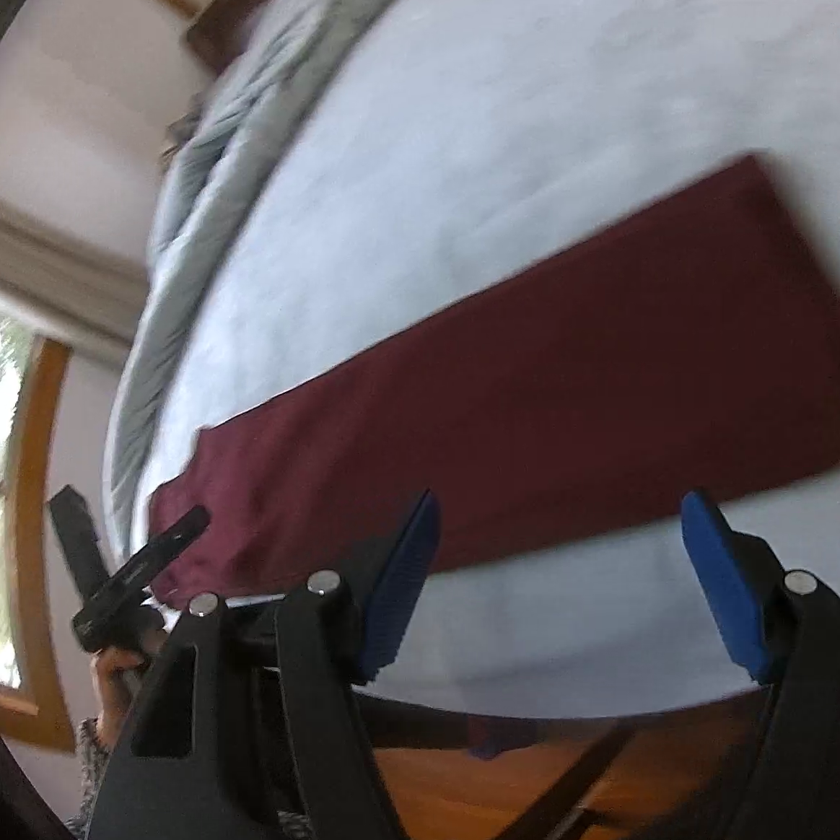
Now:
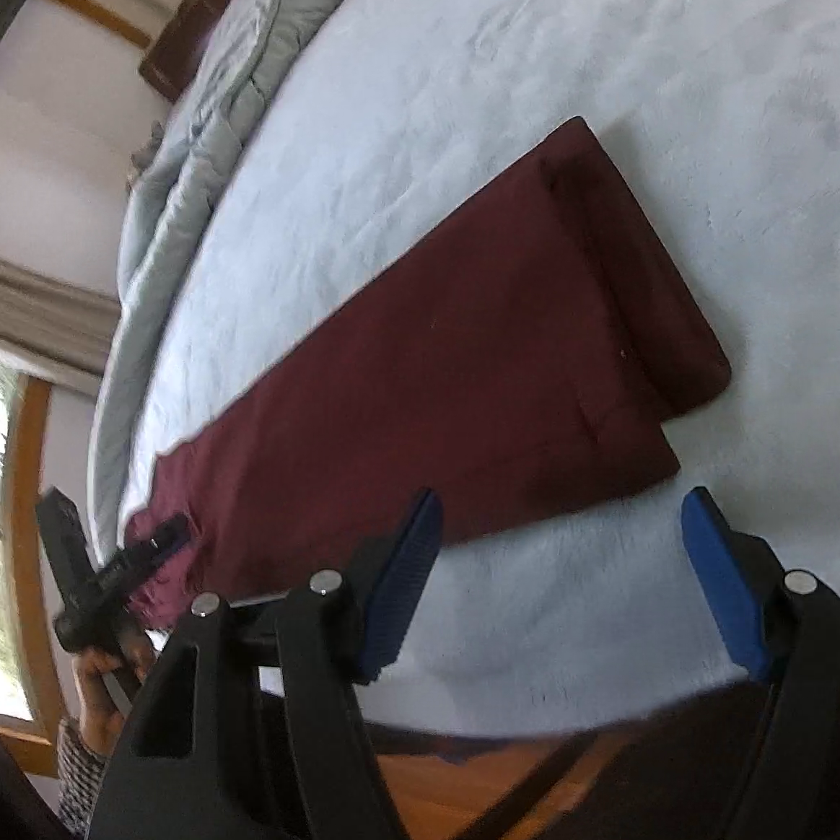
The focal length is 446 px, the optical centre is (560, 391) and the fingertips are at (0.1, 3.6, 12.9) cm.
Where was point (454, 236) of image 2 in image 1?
[631, 243]
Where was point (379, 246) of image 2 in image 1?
[523, 236]
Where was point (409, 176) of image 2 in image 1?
[549, 172]
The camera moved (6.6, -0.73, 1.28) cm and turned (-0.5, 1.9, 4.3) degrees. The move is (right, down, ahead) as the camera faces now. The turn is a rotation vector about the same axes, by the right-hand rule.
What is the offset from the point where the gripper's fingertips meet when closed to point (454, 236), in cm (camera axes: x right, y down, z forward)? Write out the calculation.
Same point in image 1: (631, 243)
Lens distortion: small
With the camera's turn undone = (631, 243) rotated by (0.5, -1.9, -4.3) degrees = (605, 235)
Disparity in x = 605 − 454 = 151 px
Pixels from centre = 605 − 560 = 45 px
Depth = (focal length × move right − pixels from centre × move ahead) ÷ disparity = (446 × 6.6 − 45 × 1.28) ÷ 151 = (2943.6 − 57.6) ÷ 151 = 2886 ÷ 151 = 19.1 cm
Right of the camera ≈ -4.9 cm
Down from the camera ≈ -7.1 cm
From the fingertips = (right, down, depth) − fingertips = (-4.9, -7.1, 19.1) − (0.1, 3.6, 12.9) = (-5.0, -10.7, 6.2) cm
Would the fingertips close on that exact spot? no
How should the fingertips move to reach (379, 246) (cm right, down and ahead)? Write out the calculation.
Same point in image 1: (523, 236)
Lens distortion: too large to triangulate
Estimated depth ≈ 22.9 cm
Right of the camera ≈ -10.3 cm
Down from the camera ≈ -8.2 cm
From the fingertips = (right, down, depth) − fingertips = (-10.3, -8.2, 22.9) − (0.1, 3.6, 12.9) = (-10.4, -11.8, 10.0) cm
Would the fingertips close on that exact spot? no
